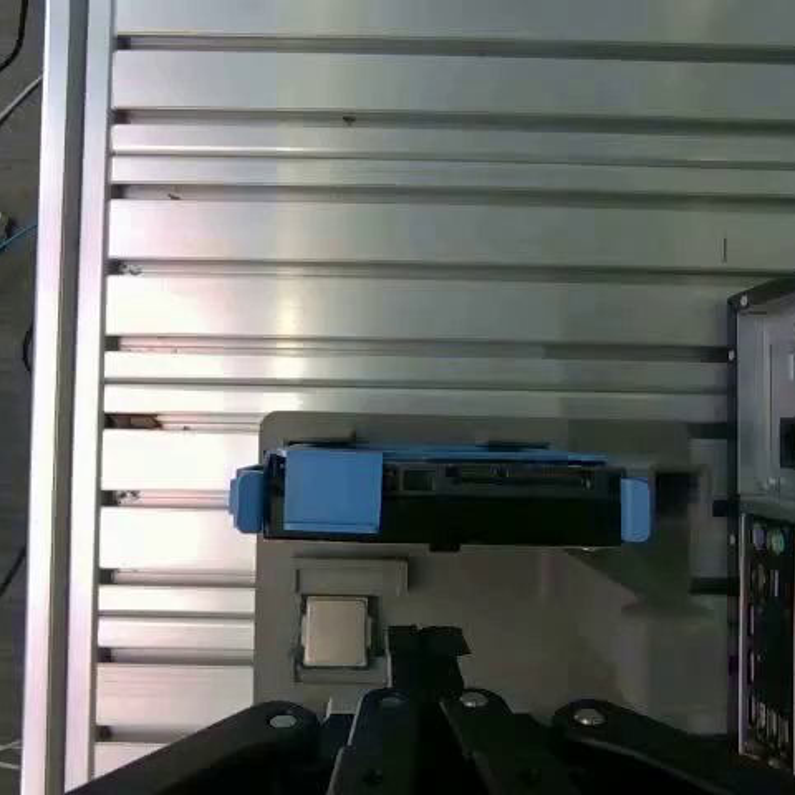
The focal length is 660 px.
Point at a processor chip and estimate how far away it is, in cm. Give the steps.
Position in the image: (337, 633)
Edges: (300, 632), (371, 632)
Size in pixels = 371 - 300 = 71 px
Real size ≈ 3.5 cm
Depth = focal length · real size / size in pixels = 660 · 3.5 / 71 = 32.5 cm
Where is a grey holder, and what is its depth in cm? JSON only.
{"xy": [549, 605], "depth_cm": 32.8}
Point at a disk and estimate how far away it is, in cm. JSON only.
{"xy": [443, 499], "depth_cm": 18.2}
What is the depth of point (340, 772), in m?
0.089
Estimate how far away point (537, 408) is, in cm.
33.8
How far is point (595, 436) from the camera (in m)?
0.334
